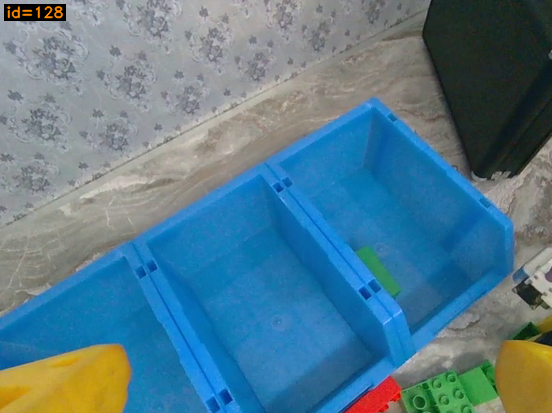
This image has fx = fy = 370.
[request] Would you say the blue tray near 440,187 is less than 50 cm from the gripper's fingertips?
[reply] Yes.
